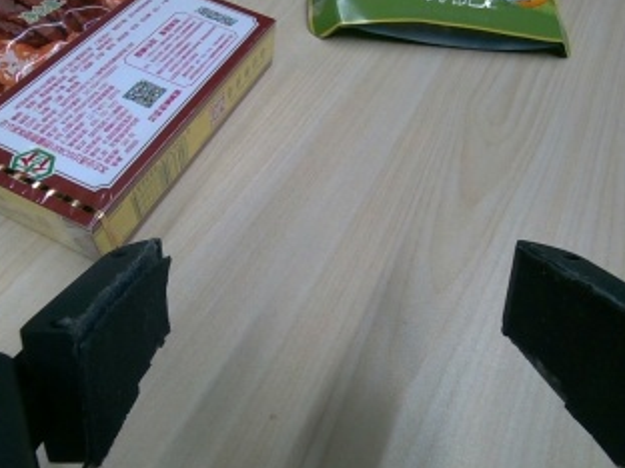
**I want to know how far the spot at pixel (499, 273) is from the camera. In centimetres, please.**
16 centimetres

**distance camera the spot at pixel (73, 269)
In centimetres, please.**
14 centimetres

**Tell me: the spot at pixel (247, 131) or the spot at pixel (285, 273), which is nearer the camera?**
the spot at pixel (285, 273)

